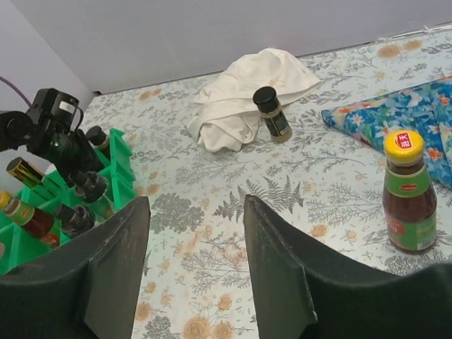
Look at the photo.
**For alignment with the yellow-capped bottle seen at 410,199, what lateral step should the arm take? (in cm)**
Right by 21.6 centimeters

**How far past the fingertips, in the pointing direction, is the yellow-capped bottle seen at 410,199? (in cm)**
Around 11.9 centimeters

